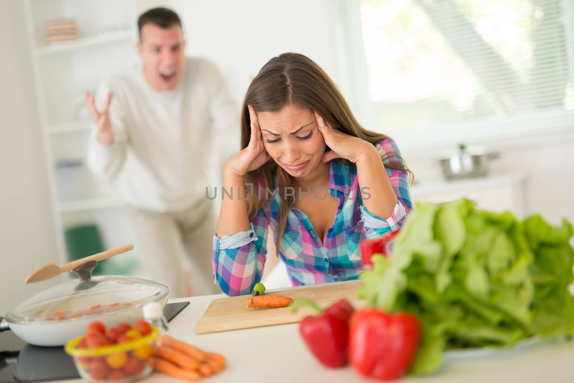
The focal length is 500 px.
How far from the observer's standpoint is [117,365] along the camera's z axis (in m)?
0.79

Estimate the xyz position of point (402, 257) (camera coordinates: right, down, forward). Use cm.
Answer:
(17, 10, 74)

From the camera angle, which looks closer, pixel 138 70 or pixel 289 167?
pixel 289 167

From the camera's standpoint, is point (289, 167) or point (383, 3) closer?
point (289, 167)

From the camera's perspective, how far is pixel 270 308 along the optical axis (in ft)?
3.81

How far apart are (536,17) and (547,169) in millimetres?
993

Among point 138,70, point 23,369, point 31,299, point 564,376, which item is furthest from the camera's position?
point 138,70

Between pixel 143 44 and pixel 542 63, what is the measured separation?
2.53 metres

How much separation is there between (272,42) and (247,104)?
223cm

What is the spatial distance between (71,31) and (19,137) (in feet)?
2.77

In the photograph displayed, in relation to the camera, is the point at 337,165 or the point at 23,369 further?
the point at 337,165

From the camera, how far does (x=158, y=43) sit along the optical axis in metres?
2.57

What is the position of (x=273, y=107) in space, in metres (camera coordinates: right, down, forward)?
(-0.04, -0.24, 1.44)

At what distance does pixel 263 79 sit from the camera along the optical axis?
1.48 meters

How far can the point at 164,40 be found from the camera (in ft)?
8.40

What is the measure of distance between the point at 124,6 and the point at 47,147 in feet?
3.88

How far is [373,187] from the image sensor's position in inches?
55.8

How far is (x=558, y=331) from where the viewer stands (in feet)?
2.54

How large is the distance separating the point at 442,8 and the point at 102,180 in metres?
2.73

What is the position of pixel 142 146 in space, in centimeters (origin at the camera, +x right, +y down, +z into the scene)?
(-83, -26, 290)

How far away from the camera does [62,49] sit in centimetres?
358

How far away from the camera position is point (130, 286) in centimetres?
121

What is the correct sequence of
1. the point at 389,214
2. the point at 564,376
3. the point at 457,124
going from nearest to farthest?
1. the point at 564,376
2. the point at 389,214
3. the point at 457,124
